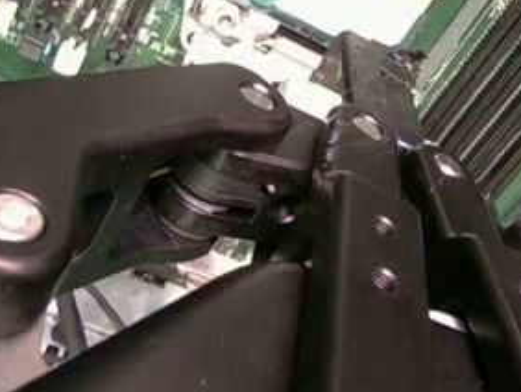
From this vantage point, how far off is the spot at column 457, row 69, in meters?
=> About 0.211 meters
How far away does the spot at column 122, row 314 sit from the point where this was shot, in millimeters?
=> About 305 millimeters
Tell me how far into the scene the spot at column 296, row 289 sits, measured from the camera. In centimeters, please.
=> About 8.5 centimeters
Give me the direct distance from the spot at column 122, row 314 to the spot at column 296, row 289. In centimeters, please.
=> About 23.1 centimeters
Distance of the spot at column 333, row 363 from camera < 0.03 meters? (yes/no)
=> No
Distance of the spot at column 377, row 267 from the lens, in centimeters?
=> About 8.5 centimeters
